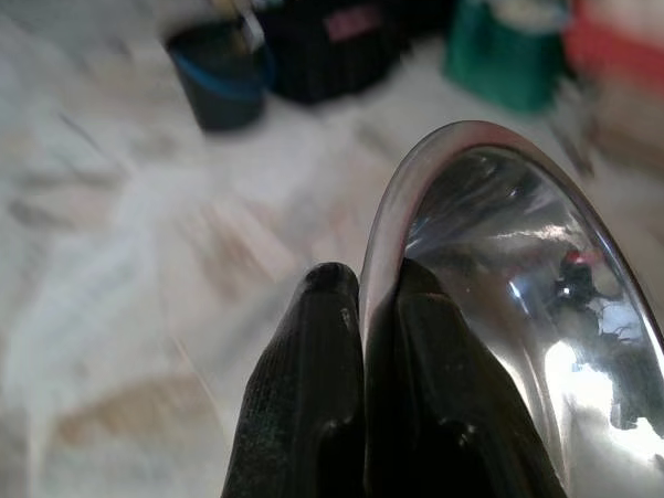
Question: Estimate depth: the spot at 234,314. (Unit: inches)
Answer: 37.5 in.

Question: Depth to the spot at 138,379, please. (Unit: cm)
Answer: 87.0 cm.

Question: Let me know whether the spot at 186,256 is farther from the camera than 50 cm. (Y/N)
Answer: Y.

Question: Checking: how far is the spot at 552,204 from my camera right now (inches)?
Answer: 6.3 in.

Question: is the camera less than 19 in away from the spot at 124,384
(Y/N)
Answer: N.

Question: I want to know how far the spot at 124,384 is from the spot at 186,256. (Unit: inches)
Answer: 12.6 in.

